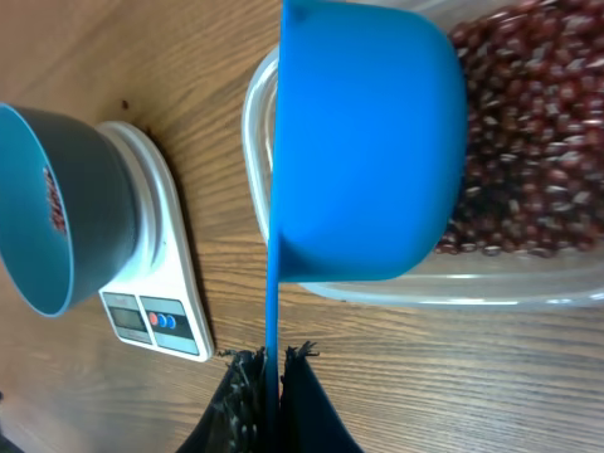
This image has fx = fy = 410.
Q1. I need to know: is pixel (x=472, y=369) over 5 inches from the camera?
A: Yes B: No
A1. A

Q2. What's the depth to pixel (x=42, y=208)?
A: 31.4 inches B: 7.0 inches C: 66.7 inches D: 14.8 inches
A2. D

Q3. From the camera, how far is pixel (x=366, y=389)?
A: 20.6 inches B: 10.8 inches
A3. B

Q4. Let me know the depth of pixel (x=397, y=321).
A: 21.2 inches B: 9.8 inches
A4. B

Q5. Next, the distance between pixel (x=472, y=369) and pixel (x=42, y=208).
A: 117.5 inches B: 15.2 inches C: 30.0 inches D: 59.4 inches
A5. B

